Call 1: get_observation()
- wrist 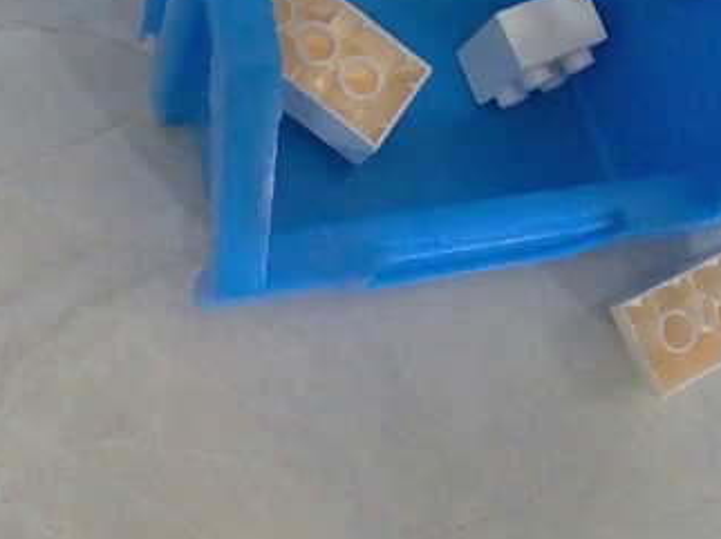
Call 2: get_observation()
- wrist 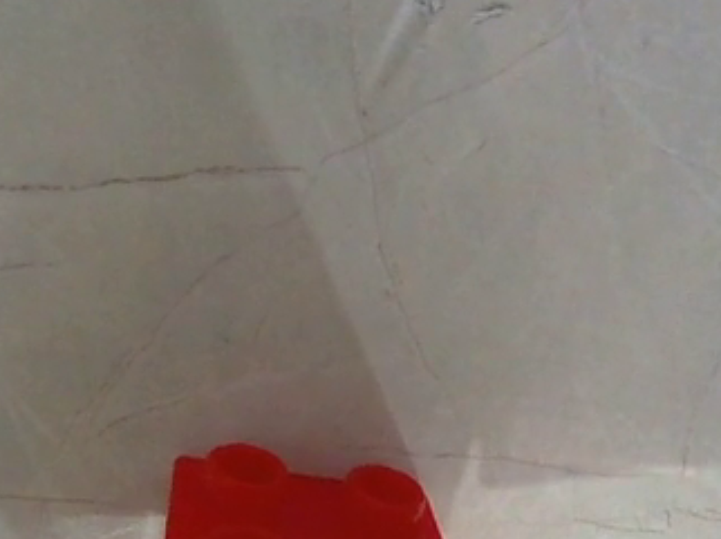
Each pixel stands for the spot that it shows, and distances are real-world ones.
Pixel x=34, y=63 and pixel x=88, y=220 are 17 mm apart.
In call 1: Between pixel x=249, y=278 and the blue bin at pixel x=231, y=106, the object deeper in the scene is pixel x=249, y=278.
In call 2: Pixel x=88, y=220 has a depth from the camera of 93 mm.
